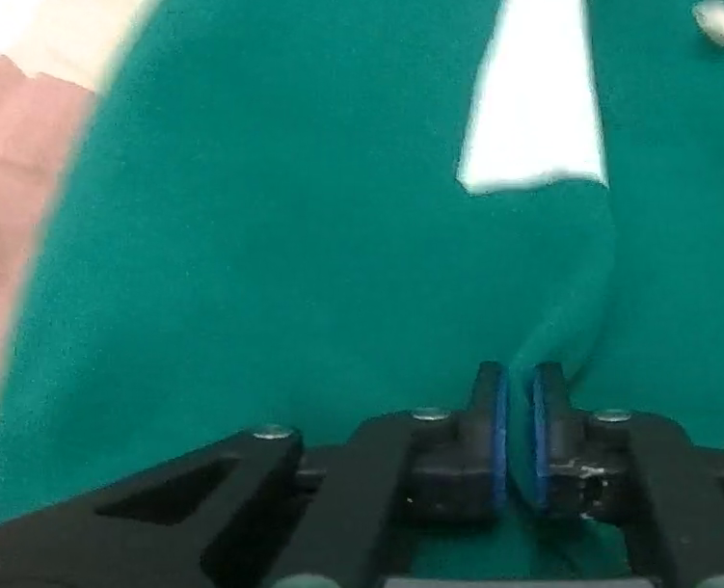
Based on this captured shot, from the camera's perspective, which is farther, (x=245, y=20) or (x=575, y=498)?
(x=245, y=20)

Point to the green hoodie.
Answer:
[329, 234]

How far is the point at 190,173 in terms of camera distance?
0.640 ft

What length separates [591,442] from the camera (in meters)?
0.106

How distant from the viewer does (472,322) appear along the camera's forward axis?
173 mm

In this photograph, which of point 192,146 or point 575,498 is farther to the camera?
point 192,146

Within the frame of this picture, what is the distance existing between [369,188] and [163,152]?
0.060 m

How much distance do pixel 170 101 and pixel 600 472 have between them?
165mm

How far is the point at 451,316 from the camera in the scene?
0.576 ft

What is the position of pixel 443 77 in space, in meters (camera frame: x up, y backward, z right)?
(0.068, -0.221, 0.025)

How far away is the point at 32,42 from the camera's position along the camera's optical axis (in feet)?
0.957

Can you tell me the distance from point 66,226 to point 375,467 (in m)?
0.126

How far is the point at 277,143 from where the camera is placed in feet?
0.674

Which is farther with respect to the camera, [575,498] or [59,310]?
[59,310]

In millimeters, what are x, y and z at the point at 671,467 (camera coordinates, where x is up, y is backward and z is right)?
(-23, -85, 39)

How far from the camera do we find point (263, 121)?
209 millimetres

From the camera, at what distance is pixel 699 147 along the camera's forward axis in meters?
0.212

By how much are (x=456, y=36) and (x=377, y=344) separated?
0.115 meters
